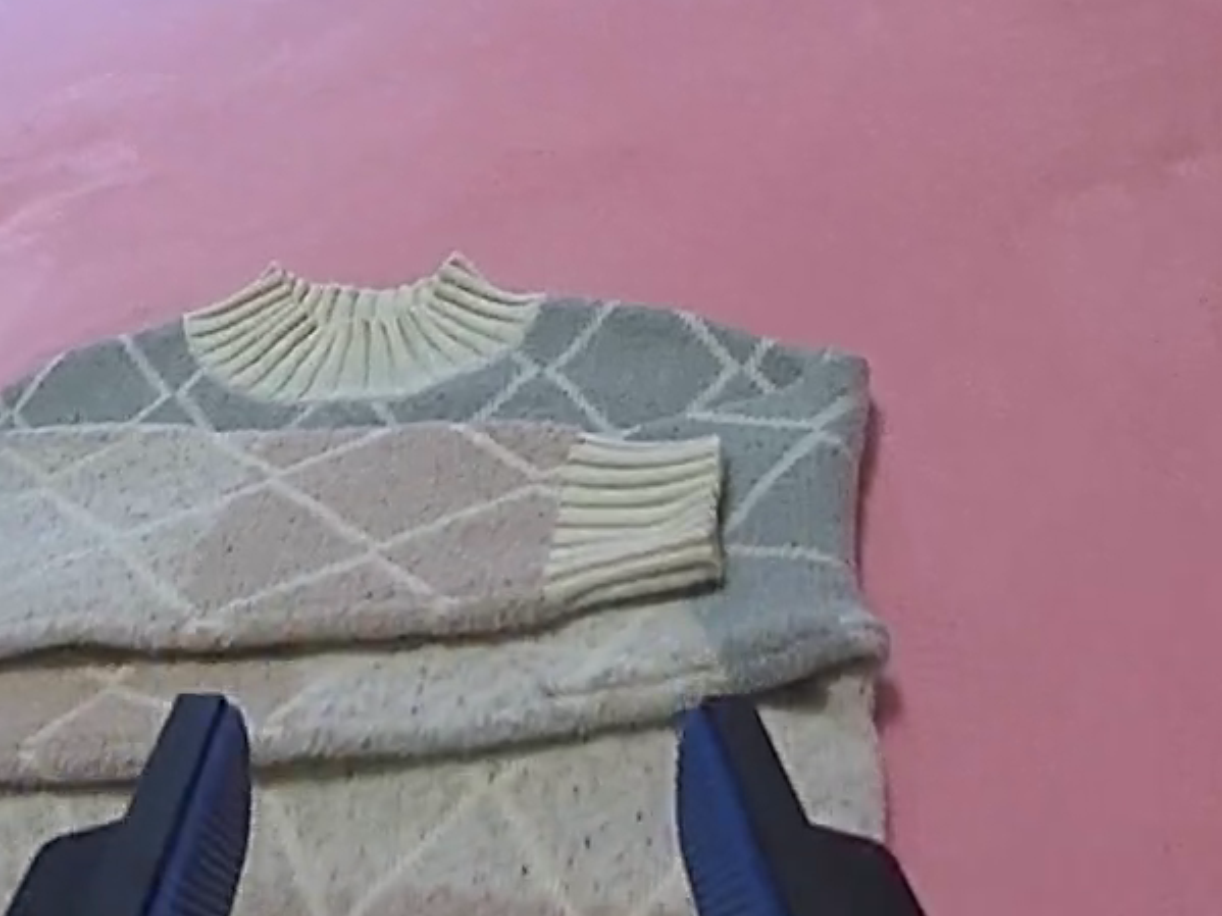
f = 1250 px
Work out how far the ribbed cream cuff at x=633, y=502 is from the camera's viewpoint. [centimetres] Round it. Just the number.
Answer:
47
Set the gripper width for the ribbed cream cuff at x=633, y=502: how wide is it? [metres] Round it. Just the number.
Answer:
0.06
